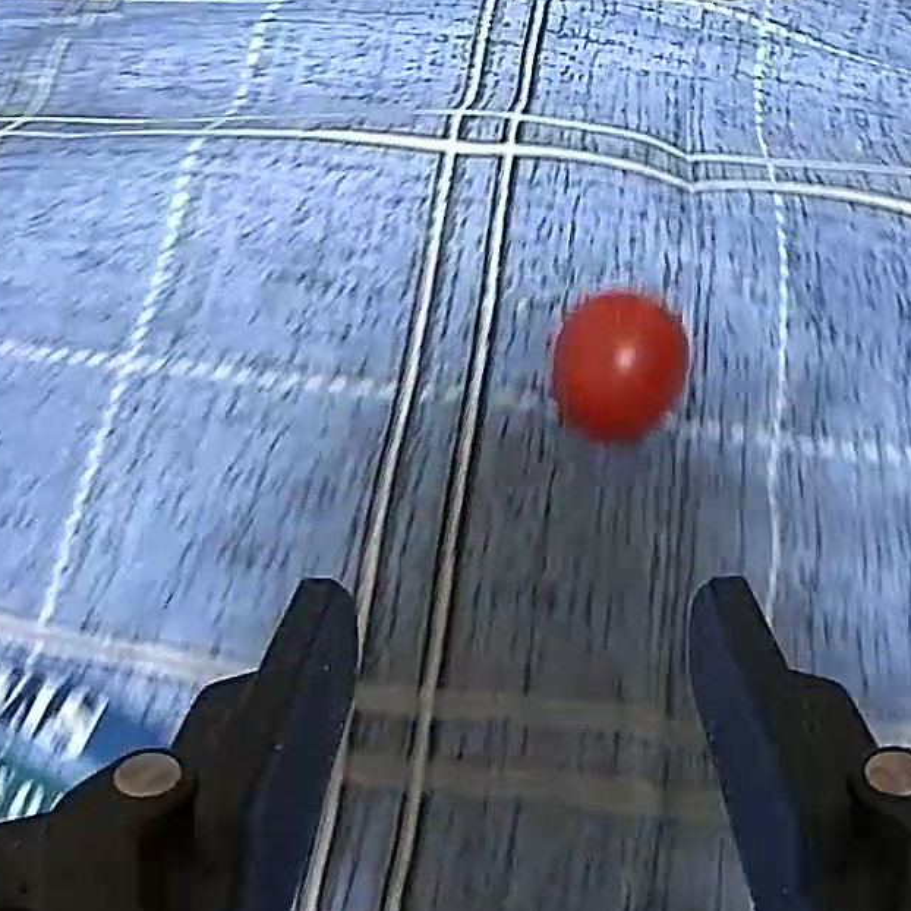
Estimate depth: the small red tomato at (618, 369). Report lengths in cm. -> 18.4 cm.
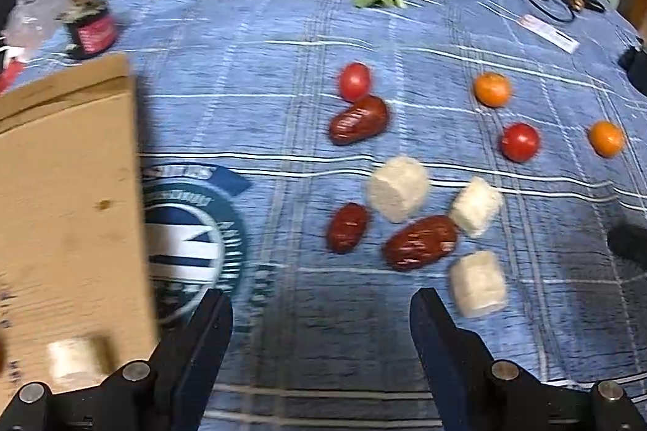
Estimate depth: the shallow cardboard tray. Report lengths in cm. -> 20.0 cm.
